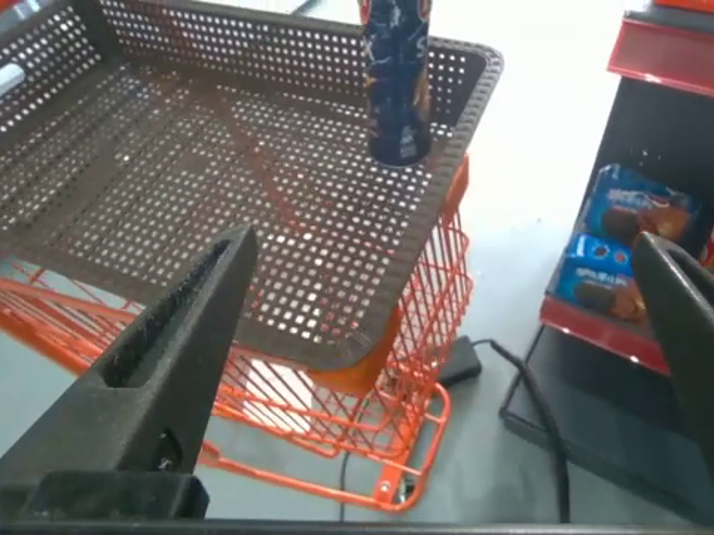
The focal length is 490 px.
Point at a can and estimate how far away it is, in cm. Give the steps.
Position in the image: (402, 128)
Endpoints: (365, 83), (427, 83)
Size in pixels = 427 - 365 = 62 px
Real size ~ 5.1 cm
Depth = focal length * real size / size in pixels = 490 * 5.1 / 62 = 40.3 cm
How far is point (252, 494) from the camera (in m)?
1.091
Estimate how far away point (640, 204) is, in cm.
70.0
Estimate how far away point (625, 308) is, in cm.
65.6
